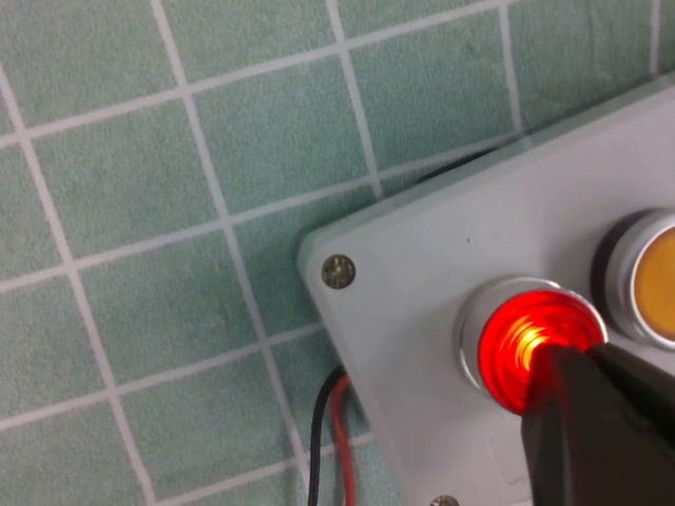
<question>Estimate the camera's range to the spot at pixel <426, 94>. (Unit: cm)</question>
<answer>about 19.2cm</answer>
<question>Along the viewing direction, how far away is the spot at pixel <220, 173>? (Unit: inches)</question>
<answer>about 7.4in</answer>
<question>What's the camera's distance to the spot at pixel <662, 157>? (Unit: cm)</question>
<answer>about 12.9cm</answer>
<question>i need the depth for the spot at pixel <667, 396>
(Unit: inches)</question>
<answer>about 3.7in</answer>
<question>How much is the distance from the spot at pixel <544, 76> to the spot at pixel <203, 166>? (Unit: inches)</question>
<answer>about 4.2in</answer>
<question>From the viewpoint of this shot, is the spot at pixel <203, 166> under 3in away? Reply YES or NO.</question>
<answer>NO</answer>
